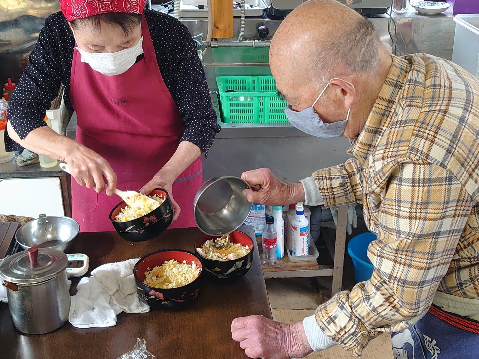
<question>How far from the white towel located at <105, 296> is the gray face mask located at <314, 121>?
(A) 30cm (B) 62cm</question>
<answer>B</answer>
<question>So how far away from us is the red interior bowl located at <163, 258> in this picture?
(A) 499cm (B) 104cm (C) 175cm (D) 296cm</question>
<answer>C</answer>
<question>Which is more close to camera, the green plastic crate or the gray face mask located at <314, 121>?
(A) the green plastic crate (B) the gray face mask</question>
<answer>B</answer>
